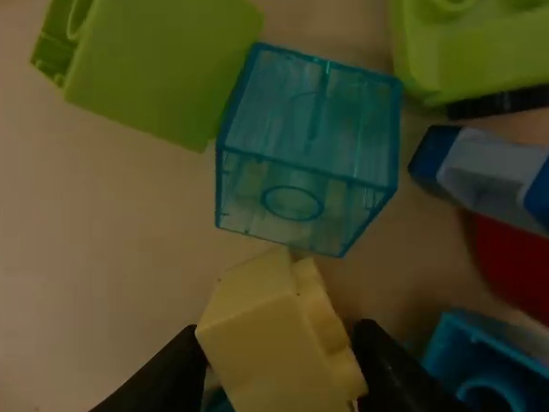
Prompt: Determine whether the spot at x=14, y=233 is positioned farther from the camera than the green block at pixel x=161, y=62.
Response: Yes.

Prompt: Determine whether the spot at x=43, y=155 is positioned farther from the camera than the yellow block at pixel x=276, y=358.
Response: Yes.

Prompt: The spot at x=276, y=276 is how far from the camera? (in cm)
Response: 7.3 centimetres.

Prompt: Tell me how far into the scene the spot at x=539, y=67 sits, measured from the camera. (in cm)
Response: 6.3 centimetres.

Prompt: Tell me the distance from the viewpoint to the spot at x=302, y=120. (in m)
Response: 0.070 metres.

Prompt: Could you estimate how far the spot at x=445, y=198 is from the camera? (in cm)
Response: 8.5 centimetres.

